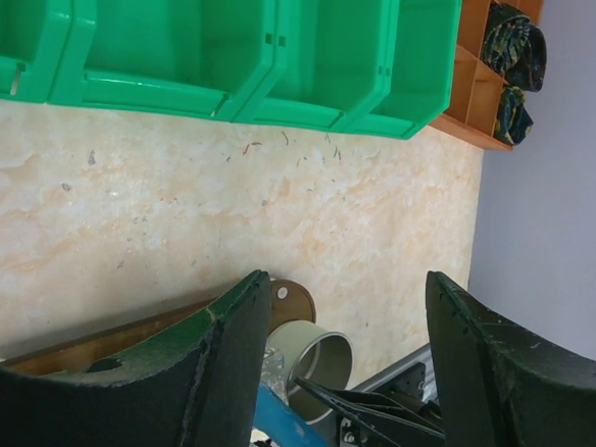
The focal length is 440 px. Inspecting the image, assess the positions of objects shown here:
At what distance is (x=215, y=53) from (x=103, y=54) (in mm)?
75

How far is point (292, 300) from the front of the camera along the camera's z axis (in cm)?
43.2

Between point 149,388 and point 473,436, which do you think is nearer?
point 149,388

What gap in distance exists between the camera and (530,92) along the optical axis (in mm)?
687

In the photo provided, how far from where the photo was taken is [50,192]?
0.305m

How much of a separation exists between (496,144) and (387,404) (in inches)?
18.25

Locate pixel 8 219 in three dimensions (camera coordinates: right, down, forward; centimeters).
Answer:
(-17.8, -0.2, 29.3)

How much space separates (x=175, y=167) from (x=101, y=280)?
0.099 m

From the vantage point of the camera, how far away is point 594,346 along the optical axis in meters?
0.652

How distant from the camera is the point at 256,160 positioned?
0.408 m

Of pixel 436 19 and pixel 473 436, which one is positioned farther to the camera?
pixel 436 19

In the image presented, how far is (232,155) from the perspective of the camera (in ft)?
1.278

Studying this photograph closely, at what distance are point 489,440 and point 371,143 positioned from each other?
0.455m

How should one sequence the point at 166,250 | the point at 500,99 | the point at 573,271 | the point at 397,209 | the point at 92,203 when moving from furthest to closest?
1. the point at 573,271
2. the point at 500,99
3. the point at 397,209
4. the point at 166,250
5. the point at 92,203

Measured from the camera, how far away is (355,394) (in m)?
0.317

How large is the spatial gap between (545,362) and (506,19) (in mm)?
604

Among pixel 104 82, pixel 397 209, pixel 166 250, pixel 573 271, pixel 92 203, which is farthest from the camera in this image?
pixel 573 271

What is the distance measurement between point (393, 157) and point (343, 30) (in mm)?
191

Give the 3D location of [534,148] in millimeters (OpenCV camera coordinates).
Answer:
(392, -125, 691)

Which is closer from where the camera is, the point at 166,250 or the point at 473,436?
the point at 473,436

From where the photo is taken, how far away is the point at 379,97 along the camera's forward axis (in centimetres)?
39.0

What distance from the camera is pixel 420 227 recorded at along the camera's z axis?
61.7cm

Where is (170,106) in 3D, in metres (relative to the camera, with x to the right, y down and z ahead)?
(-0.085, -0.079, 0.310)
